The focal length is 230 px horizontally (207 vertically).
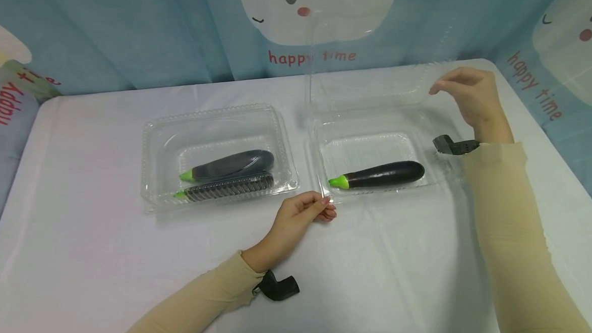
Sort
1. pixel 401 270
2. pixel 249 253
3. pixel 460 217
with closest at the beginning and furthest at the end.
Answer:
pixel 249 253 < pixel 401 270 < pixel 460 217

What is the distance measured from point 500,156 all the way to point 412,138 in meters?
0.151

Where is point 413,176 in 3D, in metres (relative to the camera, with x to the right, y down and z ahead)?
(0.201, 0.019, 0.397)

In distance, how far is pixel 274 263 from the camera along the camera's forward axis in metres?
0.309

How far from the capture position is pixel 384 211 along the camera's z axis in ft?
1.315

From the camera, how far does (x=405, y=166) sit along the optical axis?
1.297 ft

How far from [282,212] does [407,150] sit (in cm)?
28.6

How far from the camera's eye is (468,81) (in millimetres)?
378

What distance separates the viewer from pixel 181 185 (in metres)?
0.401

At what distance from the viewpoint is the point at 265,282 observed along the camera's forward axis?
0.309 meters

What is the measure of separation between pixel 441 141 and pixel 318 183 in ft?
0.731

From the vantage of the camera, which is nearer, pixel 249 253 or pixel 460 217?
pixel 249 253

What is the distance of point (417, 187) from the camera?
0.416 meters

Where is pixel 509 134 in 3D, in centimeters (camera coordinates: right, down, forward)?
(32.0, -5.3, 34.6)

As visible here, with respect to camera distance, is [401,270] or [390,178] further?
[390,178]

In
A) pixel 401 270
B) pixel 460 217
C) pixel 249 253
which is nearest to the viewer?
pixel 249 253

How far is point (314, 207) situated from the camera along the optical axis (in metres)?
0.324

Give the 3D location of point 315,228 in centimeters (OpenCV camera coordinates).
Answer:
(3.2, 11.3, 38.1)

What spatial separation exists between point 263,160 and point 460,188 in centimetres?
35.2

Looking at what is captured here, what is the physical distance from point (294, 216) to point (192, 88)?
0.403 metres

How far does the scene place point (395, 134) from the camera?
1.522 feet

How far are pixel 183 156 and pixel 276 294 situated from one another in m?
0.304
